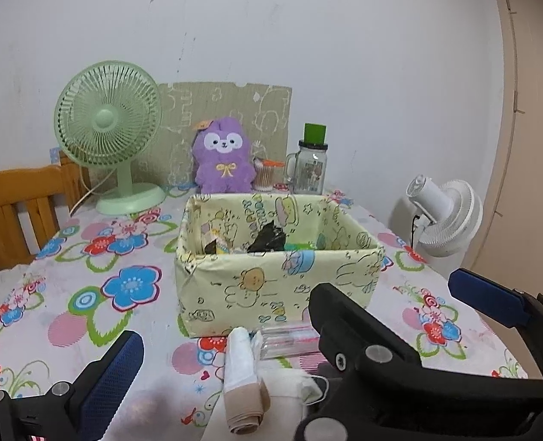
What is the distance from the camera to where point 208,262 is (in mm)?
195

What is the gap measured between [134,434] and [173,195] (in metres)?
0.543

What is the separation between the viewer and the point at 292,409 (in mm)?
149

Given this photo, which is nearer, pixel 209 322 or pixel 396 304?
pixel 209 322

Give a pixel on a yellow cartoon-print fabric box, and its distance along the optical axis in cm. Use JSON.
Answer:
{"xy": [279, 284], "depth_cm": 22.0}

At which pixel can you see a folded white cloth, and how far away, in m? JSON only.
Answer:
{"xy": [249, 439], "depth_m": 0.127}

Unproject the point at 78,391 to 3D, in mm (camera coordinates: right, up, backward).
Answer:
(-60, -51, -52)

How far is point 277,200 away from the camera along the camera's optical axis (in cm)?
34.9

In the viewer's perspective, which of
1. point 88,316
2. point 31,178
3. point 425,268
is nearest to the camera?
point 88,316

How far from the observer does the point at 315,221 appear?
37.2 centimetres

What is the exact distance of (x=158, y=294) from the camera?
290 millimetres

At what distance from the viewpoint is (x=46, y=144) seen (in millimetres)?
510

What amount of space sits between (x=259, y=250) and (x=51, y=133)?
0.674 metres

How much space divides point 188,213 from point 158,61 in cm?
51.1

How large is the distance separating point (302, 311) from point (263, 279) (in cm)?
6.3

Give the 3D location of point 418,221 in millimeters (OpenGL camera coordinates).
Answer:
(478, 11, -762)

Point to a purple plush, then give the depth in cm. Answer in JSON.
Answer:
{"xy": [223, 156], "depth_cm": 57.5}

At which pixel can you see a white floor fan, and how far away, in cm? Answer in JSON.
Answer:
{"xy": [444, 216], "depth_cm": 72.1}

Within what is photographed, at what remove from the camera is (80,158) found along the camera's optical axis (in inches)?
15.65

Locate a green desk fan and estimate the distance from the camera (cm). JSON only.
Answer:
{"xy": [109, 130], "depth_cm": 38.6}

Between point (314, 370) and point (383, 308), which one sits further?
point (383, 308)

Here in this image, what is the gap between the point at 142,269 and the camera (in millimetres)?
331
